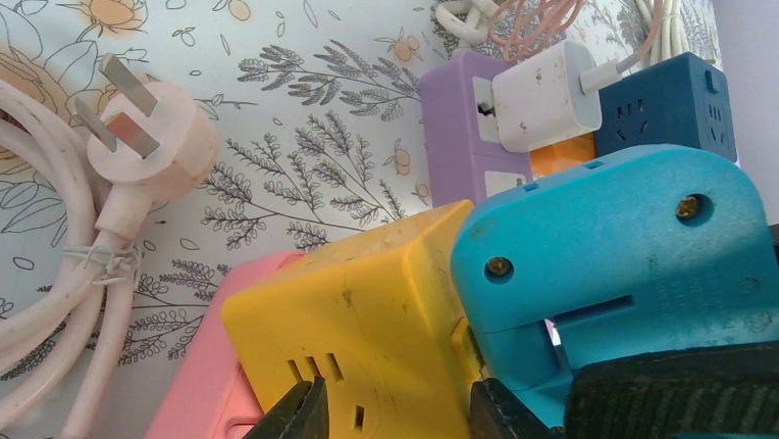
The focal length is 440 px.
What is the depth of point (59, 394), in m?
0.13
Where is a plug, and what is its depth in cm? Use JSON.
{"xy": [154, 167], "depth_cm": 12.9}
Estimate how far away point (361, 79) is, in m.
0.22
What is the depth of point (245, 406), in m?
0.11
